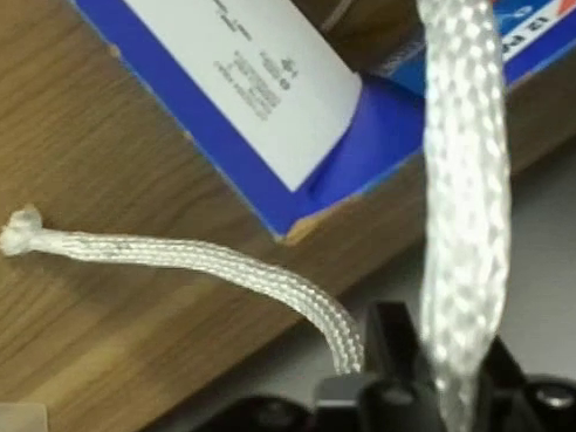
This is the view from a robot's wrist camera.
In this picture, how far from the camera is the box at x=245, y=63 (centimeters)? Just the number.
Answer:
21.6
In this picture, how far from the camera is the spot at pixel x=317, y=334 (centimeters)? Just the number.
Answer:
48.3
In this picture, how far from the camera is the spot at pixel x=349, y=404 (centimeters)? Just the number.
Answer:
13.2
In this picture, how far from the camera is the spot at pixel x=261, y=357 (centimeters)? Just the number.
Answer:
48.6
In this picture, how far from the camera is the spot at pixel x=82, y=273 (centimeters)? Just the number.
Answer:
45.2
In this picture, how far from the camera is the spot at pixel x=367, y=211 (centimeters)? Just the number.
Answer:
45.3
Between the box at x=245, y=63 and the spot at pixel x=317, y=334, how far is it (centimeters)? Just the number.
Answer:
28.8
